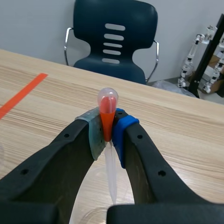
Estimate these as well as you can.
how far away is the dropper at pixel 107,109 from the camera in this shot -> 0.109 meters
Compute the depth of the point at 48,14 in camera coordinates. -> 1.013 meters
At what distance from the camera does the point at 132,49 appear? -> 1.101 meters
